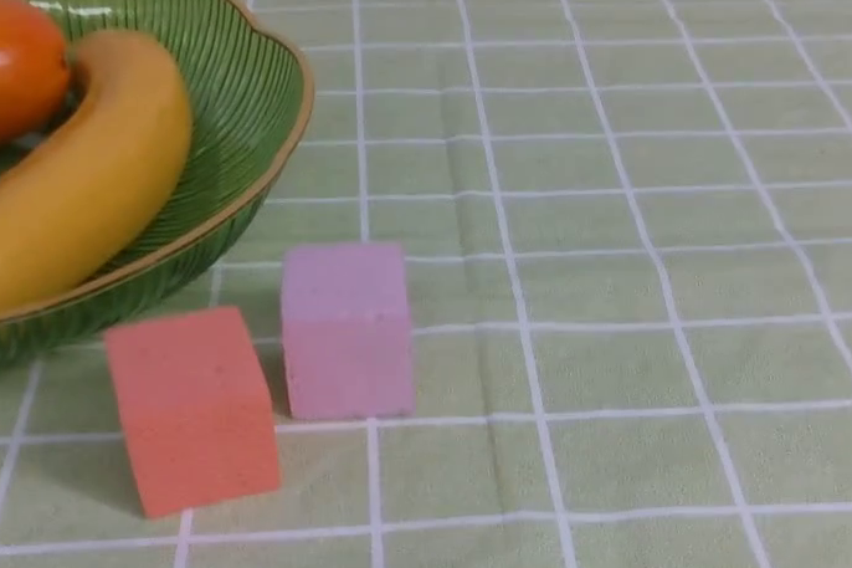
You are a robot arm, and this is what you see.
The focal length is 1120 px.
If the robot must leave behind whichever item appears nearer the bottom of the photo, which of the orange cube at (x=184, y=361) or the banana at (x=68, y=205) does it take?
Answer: the banana
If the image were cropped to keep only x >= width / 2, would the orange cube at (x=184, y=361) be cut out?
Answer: yes
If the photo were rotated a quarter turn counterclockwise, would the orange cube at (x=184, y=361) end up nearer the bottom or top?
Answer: bottom
